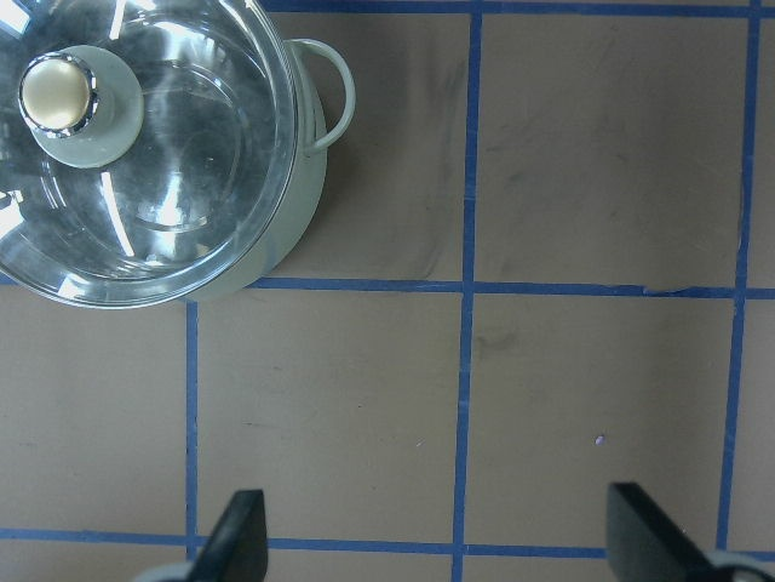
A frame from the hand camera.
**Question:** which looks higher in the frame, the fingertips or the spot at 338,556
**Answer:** the fingertips

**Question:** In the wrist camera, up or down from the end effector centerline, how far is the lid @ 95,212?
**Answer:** 91 mm up

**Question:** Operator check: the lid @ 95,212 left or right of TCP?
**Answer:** left

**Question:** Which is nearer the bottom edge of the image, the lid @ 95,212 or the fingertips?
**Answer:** the fingertips

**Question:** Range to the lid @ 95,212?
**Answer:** about 385 mm

